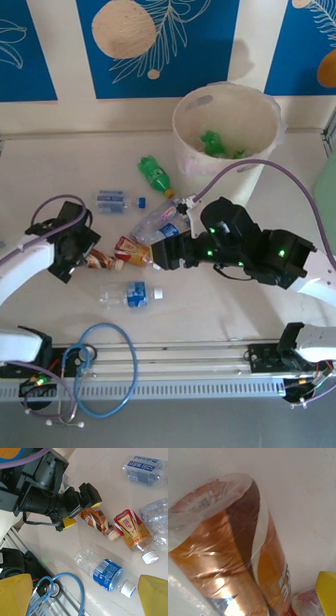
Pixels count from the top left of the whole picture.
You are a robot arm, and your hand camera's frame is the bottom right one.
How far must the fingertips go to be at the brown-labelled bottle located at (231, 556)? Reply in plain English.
0.022 m from the fingertips.
